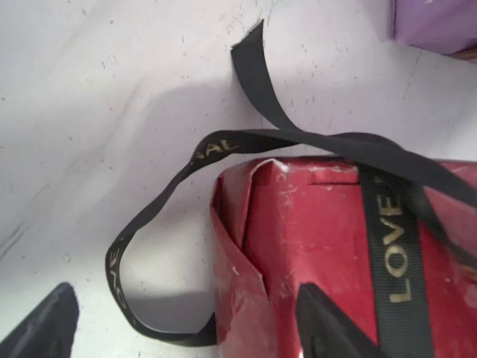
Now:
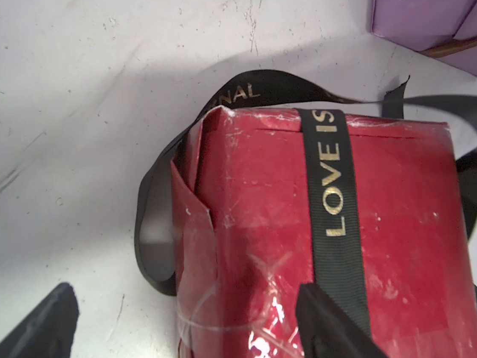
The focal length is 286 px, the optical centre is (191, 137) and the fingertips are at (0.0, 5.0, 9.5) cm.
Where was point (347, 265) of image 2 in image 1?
[415, 335]
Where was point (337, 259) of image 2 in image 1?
[403, 328]
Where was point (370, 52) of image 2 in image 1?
[392, 60]
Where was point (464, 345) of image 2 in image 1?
out of view
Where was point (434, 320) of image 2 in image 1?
out of view
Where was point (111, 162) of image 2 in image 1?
[118, 210]
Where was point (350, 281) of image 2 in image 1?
[418, 353]
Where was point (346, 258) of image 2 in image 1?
[413, 327]
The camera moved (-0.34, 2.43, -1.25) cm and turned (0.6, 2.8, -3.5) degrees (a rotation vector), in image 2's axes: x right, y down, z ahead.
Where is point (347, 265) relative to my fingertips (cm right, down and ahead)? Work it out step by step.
Same point in image 1: (415, 335)
Lens distortion: small
Without the rotation = (415, 335) rotated by (-0.6, -2.8, 3.5) degrees = (383, 345)
Shift in y = 345 - 265 = 80 px
Pixels from centre = 345 - 137 = 208 px
Depth = (focal length * move down - pixels from centre * move ahead) / shift = (286 * 2.43 - 208 * (-1.25)) / 80 = (694.98 - (-260)) / 80 = 954.98 / 80 = 11.9 cm
Right of the camera ~ 6.5 cm
Down from the camera ~ 5.0 cm
Offset = (right, down, depth) - fingertips = (6.5, 5.0, 11.9) - (0.0, 5.0, 9.5) = (6.5, 0.0, 2.4) cm
Between the fingers? no
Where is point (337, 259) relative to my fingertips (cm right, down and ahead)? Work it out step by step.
Same point in image 1: (403, 328)
Lens distortion: small
Without the rotation = (403, 328) rotated by (-0.6, -2.8, 3.5) degrees = (372, 338)
Shift in y = 338 - 259 = 79 px
Pixels from centre = 338 - 137 = 201 px
Depth = (focal length * move down - pixels from centre * move ahead) / shift = (286 * 2.43 - 201 * (-1.25)) / 79 = (694.98 - (-251.25)) / 79 = 946.23 / 79 = 12.0 cm
Right of the camera ~ 6.1 cm
Down from the camera ~ 4.8 cm
Offset = (right, down, depth) - fingertips = (6.1, 4.8, 12.0) - (0.0, 5.0, 9.5) = (6.1, -0.2, 2.5) cm
Between the fingers? no
